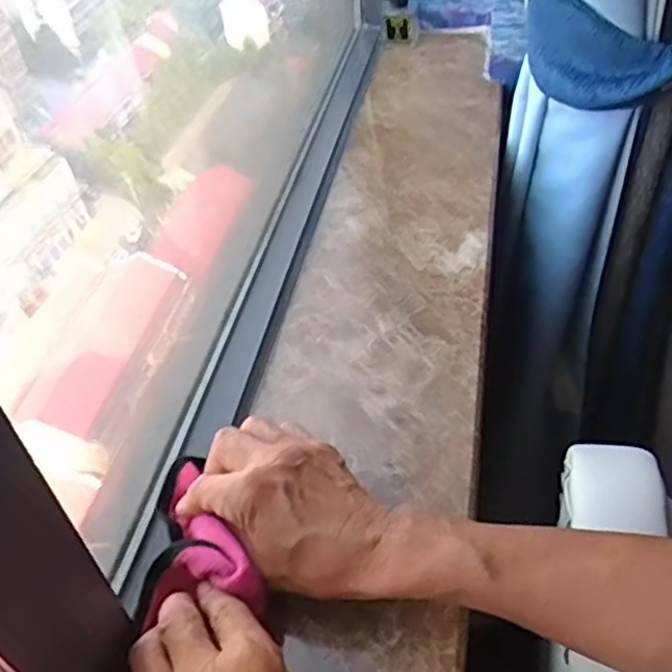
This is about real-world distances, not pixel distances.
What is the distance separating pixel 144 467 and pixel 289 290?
0.624ft

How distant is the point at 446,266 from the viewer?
595 mm

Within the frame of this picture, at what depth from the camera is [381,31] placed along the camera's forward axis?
87.8 centimetres

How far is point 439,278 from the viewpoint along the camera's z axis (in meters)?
0.586

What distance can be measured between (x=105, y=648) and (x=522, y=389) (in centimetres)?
63.2

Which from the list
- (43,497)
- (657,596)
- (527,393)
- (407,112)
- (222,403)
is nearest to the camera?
(43,497)

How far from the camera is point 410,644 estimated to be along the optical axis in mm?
373

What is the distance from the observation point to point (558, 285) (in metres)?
0.761

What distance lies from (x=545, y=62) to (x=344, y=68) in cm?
28.6

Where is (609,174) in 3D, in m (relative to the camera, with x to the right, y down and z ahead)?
(0.259, -0.153, 0.664)

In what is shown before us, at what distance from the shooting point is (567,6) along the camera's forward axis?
576 mm

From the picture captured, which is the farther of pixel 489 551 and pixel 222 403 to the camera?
pixel 222 403

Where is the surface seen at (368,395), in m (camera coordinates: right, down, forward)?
(0.024, 0.043, 0.503)

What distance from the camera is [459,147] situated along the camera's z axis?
2.355ft

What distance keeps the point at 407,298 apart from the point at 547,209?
0.239 m

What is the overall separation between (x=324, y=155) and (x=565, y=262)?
27.2cm

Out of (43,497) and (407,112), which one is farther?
(407,112)

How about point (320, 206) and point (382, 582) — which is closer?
point (382, 582)

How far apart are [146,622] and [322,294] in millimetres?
298

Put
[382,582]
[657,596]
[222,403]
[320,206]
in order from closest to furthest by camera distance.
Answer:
[657,596] < [382,582] < [222,403] < [320,206]

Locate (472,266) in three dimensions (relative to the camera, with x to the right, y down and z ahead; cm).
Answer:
(11.4, -5.7, 59.0)

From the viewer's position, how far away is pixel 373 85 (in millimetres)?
841

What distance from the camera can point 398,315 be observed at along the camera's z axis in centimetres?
56.1
